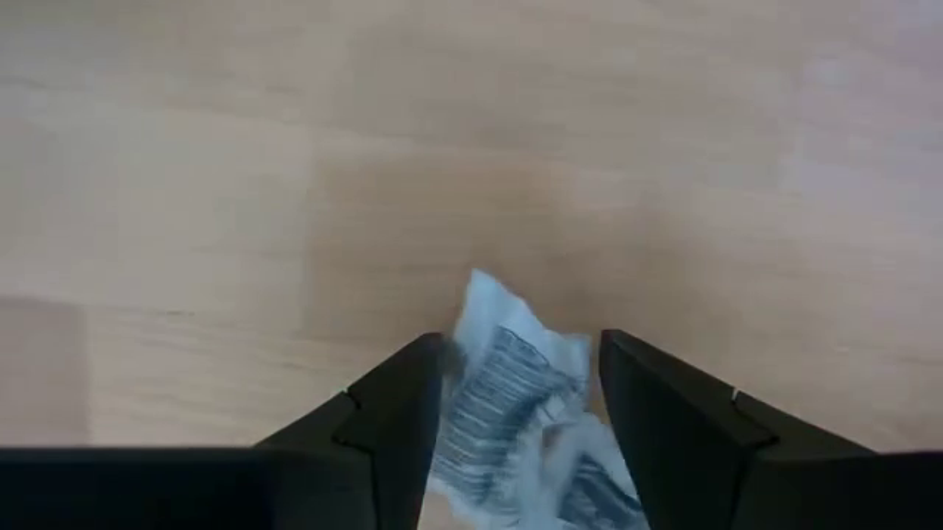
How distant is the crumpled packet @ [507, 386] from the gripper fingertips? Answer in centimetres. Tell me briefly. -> It's 0.9 centimetres.
